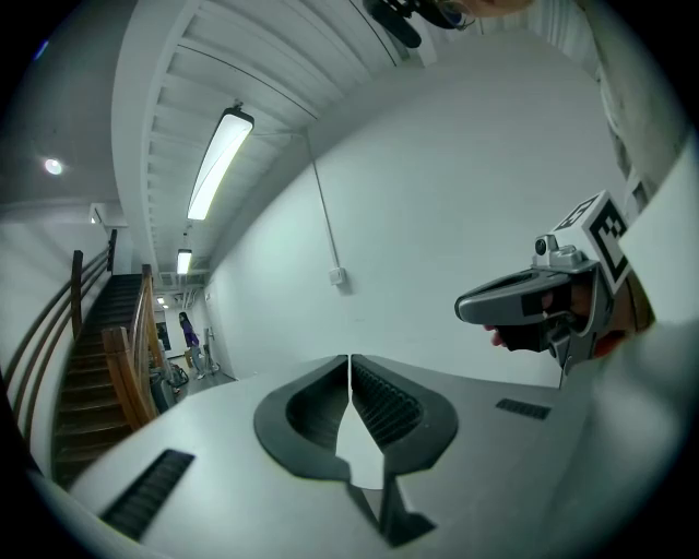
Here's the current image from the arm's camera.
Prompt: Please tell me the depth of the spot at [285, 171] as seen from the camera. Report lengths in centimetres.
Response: 125.1 cm.

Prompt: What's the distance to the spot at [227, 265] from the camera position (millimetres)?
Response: 2150 mm.

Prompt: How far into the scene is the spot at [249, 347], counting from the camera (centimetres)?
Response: 186.0 cm.

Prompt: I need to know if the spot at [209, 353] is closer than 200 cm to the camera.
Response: No.

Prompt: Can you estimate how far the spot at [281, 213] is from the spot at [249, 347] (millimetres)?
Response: 1728 mm.

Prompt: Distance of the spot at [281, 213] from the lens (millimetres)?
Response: 1282 mm.

